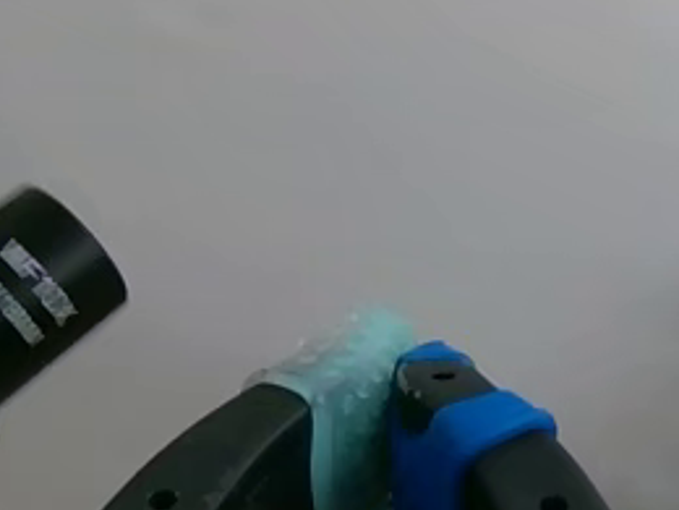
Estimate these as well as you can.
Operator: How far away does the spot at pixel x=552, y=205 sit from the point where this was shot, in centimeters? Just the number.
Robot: 126.1
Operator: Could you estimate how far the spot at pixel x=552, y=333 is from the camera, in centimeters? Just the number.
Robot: 135.5
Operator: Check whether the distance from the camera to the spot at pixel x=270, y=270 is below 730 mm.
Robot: nope
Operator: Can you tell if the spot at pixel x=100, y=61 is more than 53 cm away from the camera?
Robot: yep
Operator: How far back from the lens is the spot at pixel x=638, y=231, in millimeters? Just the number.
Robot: 1281
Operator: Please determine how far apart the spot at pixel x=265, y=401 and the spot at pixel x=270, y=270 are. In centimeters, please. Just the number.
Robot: 119.5
